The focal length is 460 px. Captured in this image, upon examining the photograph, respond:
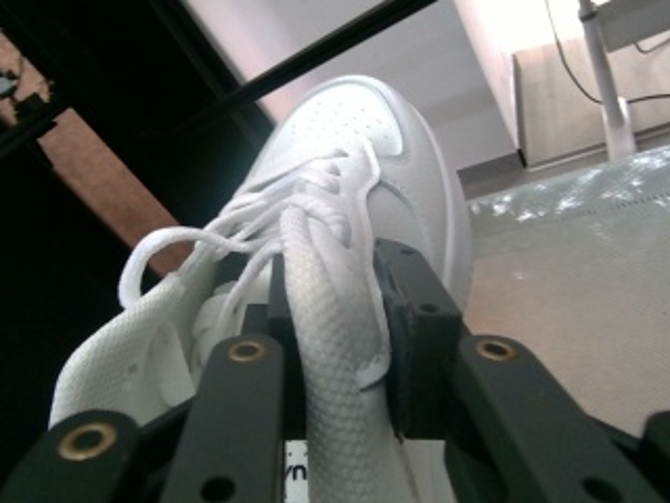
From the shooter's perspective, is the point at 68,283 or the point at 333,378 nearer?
the point at 333,378

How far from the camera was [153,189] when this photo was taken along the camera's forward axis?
1.307m

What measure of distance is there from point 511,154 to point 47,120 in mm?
1409

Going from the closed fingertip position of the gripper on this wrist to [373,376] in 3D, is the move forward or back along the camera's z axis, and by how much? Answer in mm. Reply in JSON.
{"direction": "back", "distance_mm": 31}

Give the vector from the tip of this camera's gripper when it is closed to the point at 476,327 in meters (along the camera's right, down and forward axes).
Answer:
(0.062, 0.028, 0.095)

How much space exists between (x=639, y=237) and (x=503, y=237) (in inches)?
2.22

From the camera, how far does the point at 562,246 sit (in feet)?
0.692

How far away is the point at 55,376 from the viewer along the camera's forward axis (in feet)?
3.438

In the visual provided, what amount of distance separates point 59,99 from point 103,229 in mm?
359

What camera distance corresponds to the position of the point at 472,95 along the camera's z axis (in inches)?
57.82

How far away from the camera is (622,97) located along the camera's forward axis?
1565 mm

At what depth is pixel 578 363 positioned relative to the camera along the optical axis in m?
0.173

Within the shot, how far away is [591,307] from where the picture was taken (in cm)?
18.5

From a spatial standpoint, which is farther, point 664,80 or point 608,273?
point 664,80

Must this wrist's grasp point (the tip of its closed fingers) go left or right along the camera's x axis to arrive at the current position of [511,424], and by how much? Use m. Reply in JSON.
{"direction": "right", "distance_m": 0.021}

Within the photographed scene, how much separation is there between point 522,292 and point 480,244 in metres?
0.039

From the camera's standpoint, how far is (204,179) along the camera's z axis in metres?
1.340

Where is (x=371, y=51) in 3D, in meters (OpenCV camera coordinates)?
(0.112, -0.622, 1.421)

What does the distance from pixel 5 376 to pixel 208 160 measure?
2.421 ft

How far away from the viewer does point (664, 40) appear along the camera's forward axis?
65.21 inches

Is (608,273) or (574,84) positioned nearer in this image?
(608,273)

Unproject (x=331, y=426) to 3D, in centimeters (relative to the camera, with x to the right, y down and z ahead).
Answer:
(-0.1, 2.9, 7.6)

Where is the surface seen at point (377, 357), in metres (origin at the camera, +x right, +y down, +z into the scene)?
(0.008, 0.019, 0.084)

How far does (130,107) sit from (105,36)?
18.6cm

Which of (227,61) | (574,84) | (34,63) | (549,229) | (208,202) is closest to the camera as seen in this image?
(549,229)

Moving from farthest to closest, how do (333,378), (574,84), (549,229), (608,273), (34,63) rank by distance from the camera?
(574,84)
(34,63)
(549,229)
(608,273)
(333,378)

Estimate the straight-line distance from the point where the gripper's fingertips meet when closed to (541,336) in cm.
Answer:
11.4
